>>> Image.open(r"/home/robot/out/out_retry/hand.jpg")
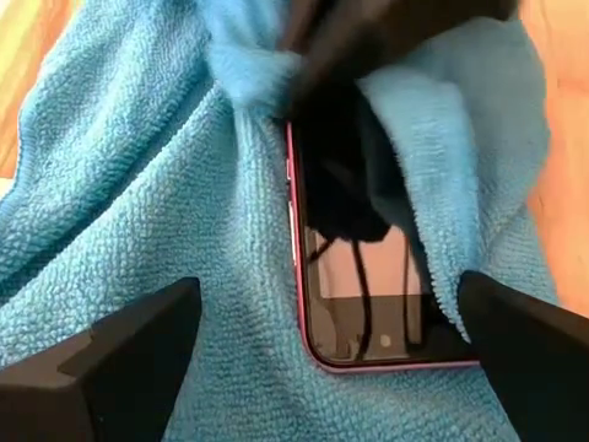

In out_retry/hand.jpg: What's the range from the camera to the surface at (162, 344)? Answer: It's roughly 8.3 cm from the lens.
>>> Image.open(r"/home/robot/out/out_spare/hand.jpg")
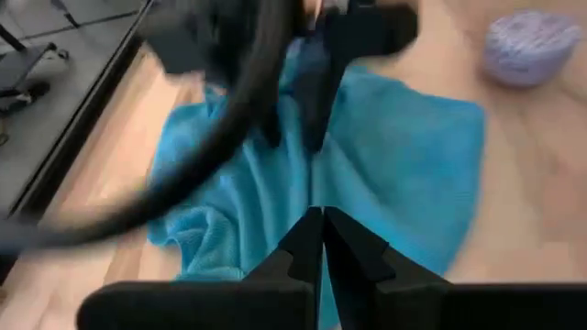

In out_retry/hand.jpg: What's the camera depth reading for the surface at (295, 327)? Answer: That's 11.4 cm.
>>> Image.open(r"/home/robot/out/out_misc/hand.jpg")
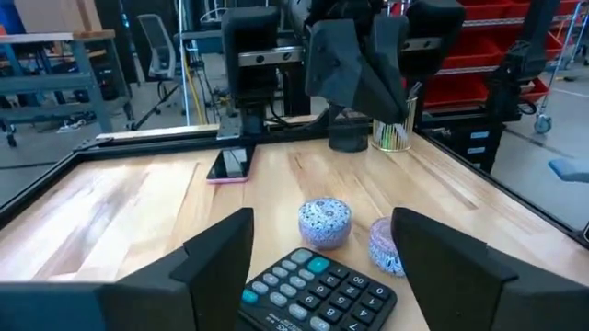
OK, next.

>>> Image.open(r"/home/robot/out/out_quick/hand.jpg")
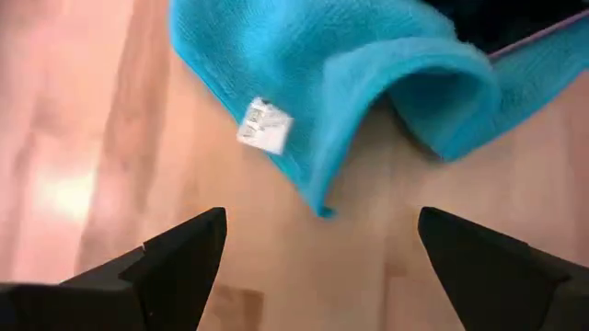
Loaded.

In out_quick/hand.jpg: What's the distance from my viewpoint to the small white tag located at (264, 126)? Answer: It's 12.9 cm away.
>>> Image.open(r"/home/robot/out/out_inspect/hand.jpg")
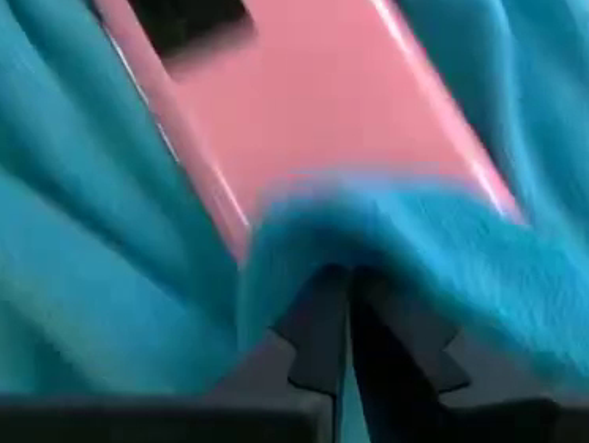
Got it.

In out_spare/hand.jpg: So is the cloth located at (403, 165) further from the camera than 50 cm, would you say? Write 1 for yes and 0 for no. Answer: 0
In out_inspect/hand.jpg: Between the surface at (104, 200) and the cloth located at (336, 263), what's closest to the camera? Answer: The cloth located at (336, 263) is nearer.
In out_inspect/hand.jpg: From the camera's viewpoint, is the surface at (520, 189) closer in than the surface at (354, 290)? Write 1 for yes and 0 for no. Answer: 0
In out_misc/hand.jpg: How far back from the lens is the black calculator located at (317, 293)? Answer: It's roughly 26.9 cm from the lens.
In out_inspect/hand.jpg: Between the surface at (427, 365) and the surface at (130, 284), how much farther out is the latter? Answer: Roughly 6.6 cm.
